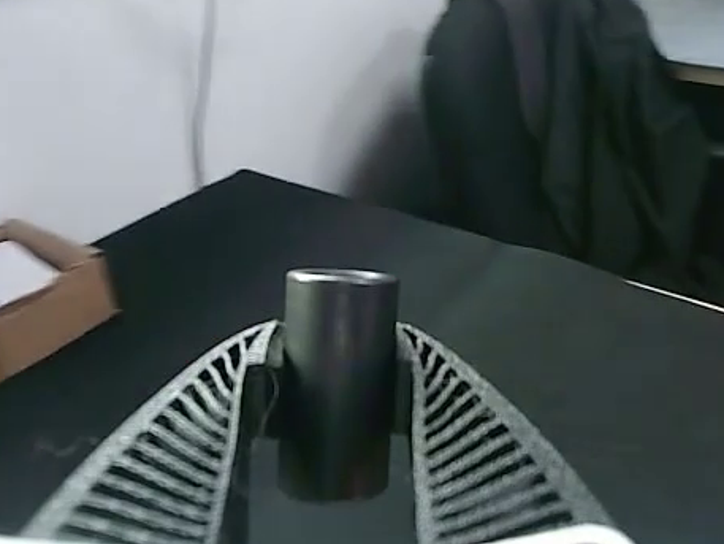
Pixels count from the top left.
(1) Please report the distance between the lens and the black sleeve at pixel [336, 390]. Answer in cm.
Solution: 12.4 centimeters
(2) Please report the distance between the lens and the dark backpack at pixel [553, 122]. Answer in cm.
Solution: 77.7 centimeters
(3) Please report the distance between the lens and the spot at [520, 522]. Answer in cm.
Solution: 8.9 centimeters
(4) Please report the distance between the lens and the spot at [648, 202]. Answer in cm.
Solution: 86.5 centimeters
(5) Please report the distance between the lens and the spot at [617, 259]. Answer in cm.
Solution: 87.2 centimeters
